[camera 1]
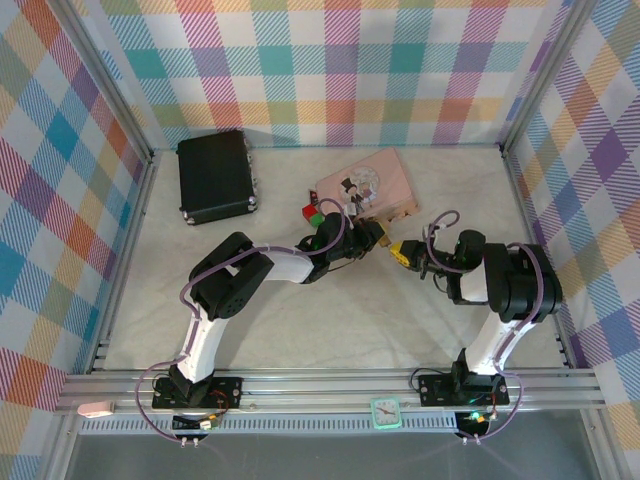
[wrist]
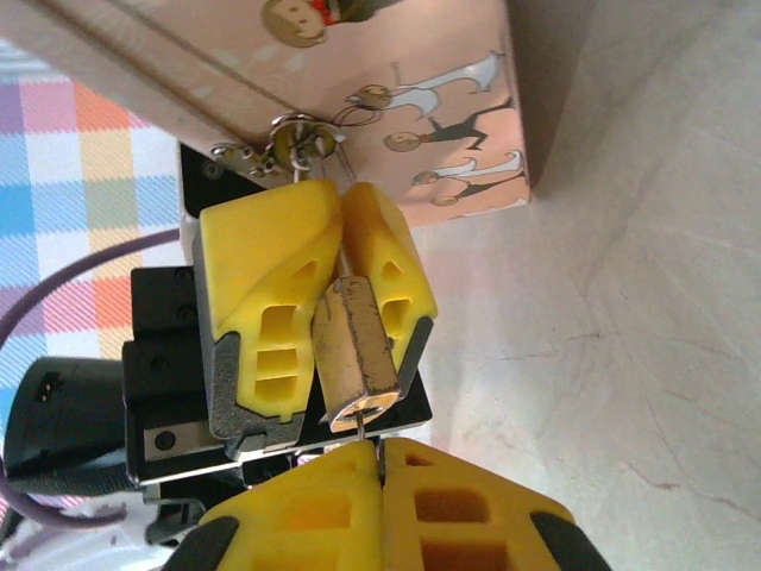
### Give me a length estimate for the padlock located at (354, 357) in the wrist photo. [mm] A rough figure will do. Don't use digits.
Thirty-five millimetres

